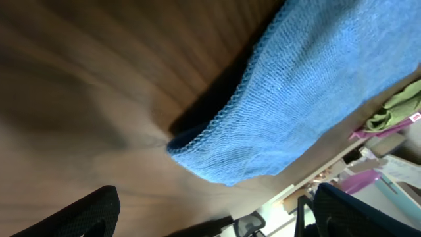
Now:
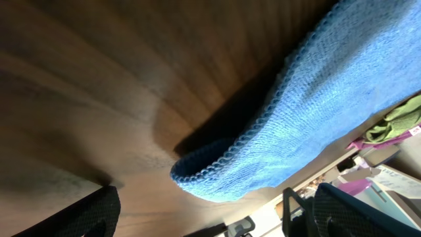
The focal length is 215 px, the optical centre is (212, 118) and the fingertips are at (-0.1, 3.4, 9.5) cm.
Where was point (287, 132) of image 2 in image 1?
[274, 116]
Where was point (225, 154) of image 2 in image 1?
[208, 127]
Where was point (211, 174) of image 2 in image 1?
[198, 145]
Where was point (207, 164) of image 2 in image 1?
[194, 137]
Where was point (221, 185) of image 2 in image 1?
[213, 162]
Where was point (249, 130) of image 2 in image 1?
[225, 106]
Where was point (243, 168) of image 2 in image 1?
[234, 149]
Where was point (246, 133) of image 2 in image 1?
[223, 108]
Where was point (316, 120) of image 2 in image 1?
[301, 105]
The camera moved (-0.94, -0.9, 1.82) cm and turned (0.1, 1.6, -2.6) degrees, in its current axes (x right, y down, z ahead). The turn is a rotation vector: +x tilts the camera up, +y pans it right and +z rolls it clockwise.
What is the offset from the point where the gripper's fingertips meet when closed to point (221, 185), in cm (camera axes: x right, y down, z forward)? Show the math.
Match in image 1: (213, 162)
Lens distortion: small
With the camera's turn undone = (213, 162) rotated by (-0.1, -1.6, 2.6) degrees = (205, 162)
Shift in y = 162 - 185 = -23 px
Pixels from centre = 162 - 118 = 44 px
Depth = (focal length * move down - pixels from centre * move ahead) / shift = (215 * (-0.9) - 44 * 1.82) / (-23) = (-193.5 - 80.08) / (-23) = -273.58 / (-23) = 11.9 cm
Right of the camera = (x - centre x) * depth / focal length = (221 - 212) * 11.9 / 215 = 0.5 cm
Down from the camera = (y - centre y) * depth / focal length = (185 - 118) * 11.9 / 215 = 3.7 cm
From the fingertips = (right, down, depth) - fingertips = (0.5, 3.7, 11.9) - (-0.1, 3.4, 9.5) = (0.6, 0.3, 2.4) cm
Is that point where the fingertips would close? no
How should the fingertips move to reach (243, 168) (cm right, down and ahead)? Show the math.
Match in image 1: (234, 149)
Lens distortion: small
With the camera's turn undone = (234, 149) rotated by (-0.1, -1.6, 2.6) degrees = (227, 150)
Shift in y = 150 - 168 = -18 px
Pixels from centre = 150 - 118 = 32 px
Depth = (focal length * move down - pixels from centre * move ahead) / shift = (215 * (-0.9) - 32 * 1.82) / (-18) = (-193.5 - 58.24) / (-18) = -251.74 / (-18) = 14.0 cm
Right of the camera = (x - centre x) * depth / focal length = (243 - 212) * 14.0 / 215 = 2.0 cm
Down from the camera = (y - centre y) * depth / focal length = (168 - 118) * 14.0 / 215 = 3.3 cm
From the fingertips = (right, down, depth) - fingertips = (2.0, 3.3, 14.0) - (-0.1, 3.4, 9.5) = (2.1, -0.1, 4.5) cm
Is that point where the fingertips would close? no
